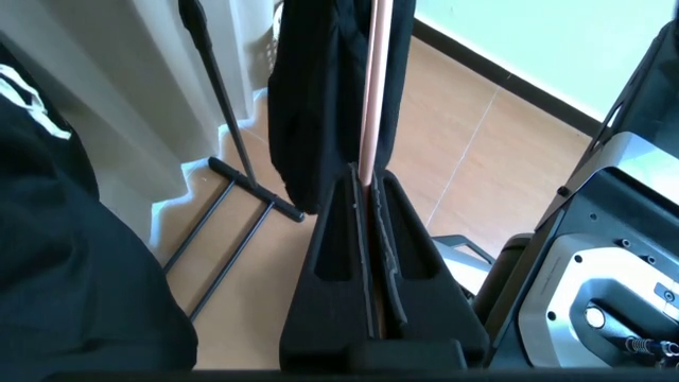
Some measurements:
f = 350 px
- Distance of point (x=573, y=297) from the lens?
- 29.9 cm
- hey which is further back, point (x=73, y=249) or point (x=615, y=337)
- point (x=73, y=249)
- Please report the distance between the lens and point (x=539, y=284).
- 31.1 cm
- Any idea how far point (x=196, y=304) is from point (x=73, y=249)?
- 80.0 cm
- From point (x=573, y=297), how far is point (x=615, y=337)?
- 5.9 cm
